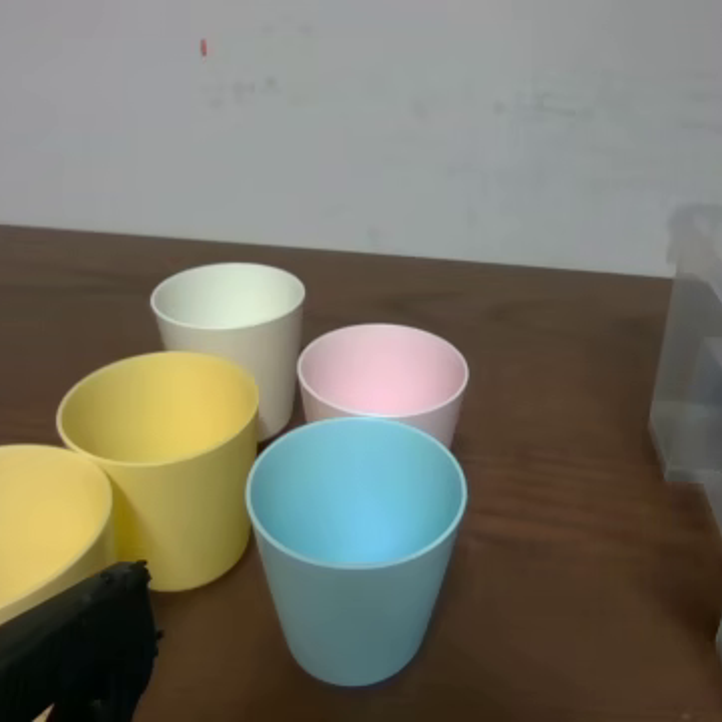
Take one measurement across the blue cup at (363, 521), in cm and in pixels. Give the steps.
Actual size ≈ 10.1 cm
Endpoints: (337, 418), (402, 668)
Size in the image = √((402 − 337)² + (668 − 418)²) = 258 px
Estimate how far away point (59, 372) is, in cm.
41.6
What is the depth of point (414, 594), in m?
0.220
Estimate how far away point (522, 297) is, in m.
0.558
